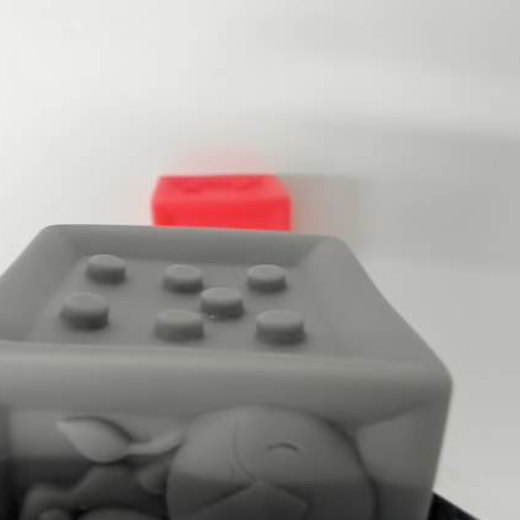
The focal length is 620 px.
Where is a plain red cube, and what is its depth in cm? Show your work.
Pixel: (231, 201)
Edges: (152, 202), (290, 202)
Size in pixels = 290 - 152 = 138 px
Real size: about 5.2 cm
Depth = focal length * real size / size in pixels = 620 * 5.2 / 138 = 23.4 cm
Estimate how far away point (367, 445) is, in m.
0.072
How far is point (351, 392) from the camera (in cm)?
7.0
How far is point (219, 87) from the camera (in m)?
0.271
